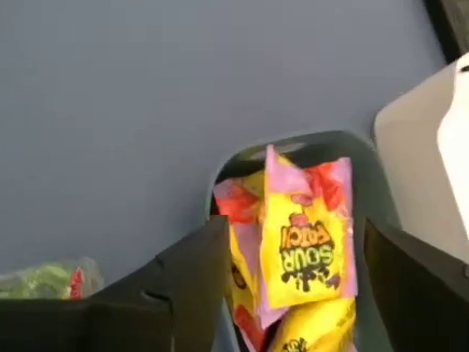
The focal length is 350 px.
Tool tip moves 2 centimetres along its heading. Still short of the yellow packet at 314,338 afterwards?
Yes

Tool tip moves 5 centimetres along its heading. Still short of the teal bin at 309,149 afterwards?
Yes

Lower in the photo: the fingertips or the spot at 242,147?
The fingertips

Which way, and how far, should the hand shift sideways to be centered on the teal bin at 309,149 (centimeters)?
1 centimetre right

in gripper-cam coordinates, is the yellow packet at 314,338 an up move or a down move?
Down

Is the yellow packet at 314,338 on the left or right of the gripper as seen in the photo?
Right

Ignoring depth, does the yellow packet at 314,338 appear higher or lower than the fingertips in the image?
Lower

